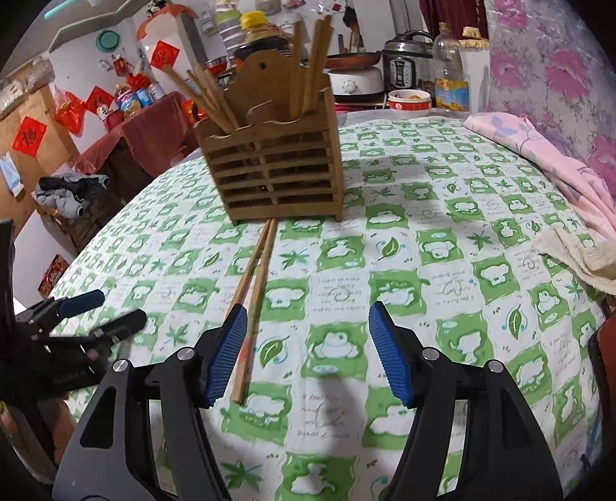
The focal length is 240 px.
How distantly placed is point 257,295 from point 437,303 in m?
0.15

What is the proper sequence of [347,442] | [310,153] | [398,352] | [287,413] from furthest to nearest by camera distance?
[310,153]
[287,413]
[347,442]
[398,352]

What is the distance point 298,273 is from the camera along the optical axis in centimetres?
21.2

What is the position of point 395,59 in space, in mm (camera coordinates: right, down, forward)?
(302, -650, 593)

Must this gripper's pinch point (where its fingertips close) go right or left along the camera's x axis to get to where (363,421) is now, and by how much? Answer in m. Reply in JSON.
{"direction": "right", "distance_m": 0.032}

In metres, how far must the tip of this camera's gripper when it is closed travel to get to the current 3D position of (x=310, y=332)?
0.04

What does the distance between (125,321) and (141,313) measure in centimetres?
1.7

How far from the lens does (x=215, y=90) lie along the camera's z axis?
9.01 inches

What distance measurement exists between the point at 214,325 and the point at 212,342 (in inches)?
4.51

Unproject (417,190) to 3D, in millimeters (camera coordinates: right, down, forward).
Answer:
(136, -70, 266)

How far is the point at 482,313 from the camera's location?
0.14 metres

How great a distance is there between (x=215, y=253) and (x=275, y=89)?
0.20m

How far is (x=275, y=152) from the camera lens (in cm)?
21.9

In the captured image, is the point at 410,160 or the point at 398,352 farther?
the point at 410,160

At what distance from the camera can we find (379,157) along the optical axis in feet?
1.17

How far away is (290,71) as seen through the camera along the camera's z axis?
0.671 feet

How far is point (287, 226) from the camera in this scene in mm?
268

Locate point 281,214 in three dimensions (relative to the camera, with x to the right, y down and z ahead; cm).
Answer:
(-3.1, -3.7, 26.9)

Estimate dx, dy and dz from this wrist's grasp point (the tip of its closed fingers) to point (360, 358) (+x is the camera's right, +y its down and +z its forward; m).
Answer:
(0.034, 0.038, 0.014)

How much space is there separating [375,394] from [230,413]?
0.319 feet

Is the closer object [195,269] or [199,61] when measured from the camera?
[195,269]

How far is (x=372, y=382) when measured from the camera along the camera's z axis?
12.9cm

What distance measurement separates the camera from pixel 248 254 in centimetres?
24.7

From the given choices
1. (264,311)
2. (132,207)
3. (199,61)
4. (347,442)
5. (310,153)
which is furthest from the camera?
(199,61)

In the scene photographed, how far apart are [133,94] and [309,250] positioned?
2.05 meters

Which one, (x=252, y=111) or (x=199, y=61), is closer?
(x=252, y=111)

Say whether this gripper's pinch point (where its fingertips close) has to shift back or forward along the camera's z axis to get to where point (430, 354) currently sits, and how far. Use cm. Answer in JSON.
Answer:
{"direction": "back", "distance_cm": 5.6}
